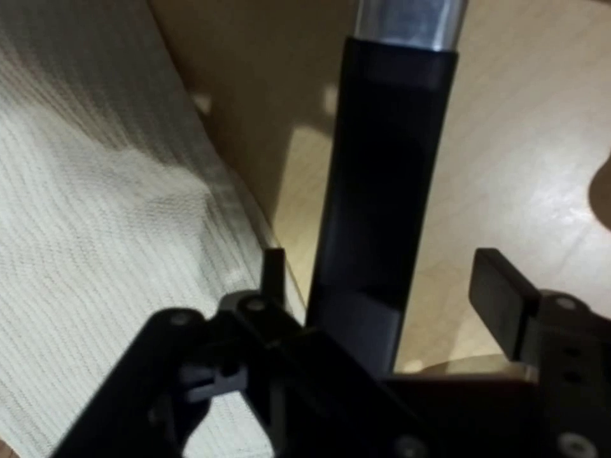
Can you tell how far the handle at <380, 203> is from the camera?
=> 14.6 cm from the camera.
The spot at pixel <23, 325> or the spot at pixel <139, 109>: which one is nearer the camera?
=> That would be the spot at pixel <139, 109>.
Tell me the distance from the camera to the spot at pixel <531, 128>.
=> Somewhere near 19.5 cm.
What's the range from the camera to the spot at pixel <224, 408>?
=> That's 26.9 cm.
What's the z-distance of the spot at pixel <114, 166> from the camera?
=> Approximately 21.8 cm.
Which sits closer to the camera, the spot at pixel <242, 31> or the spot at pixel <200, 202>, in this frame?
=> The spot at pixel <242, 31> is closer.
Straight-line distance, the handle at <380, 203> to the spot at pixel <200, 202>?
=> It comes to 10.4 cm.
